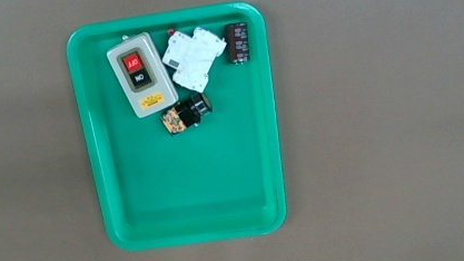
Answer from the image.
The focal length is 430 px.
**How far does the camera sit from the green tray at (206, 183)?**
64cm

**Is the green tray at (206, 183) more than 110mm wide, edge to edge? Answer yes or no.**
yes

